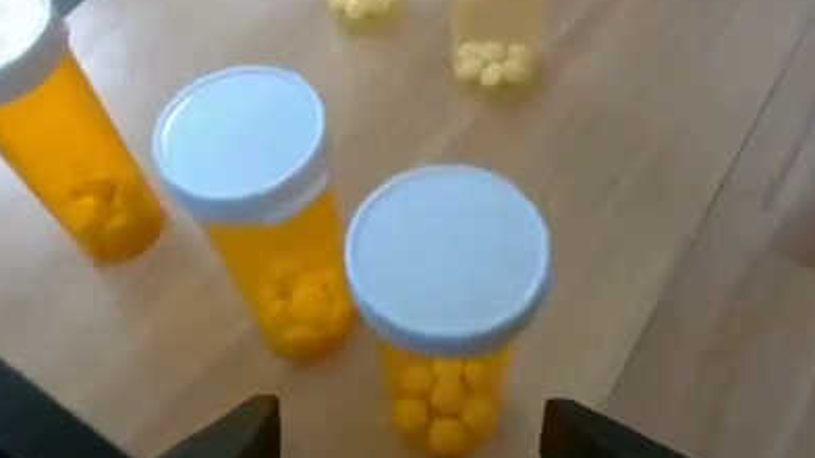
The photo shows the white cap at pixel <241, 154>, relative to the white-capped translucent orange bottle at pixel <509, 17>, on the left.
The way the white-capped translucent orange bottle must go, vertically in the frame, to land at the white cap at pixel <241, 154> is down.
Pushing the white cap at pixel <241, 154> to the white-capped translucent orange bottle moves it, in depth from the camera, farther
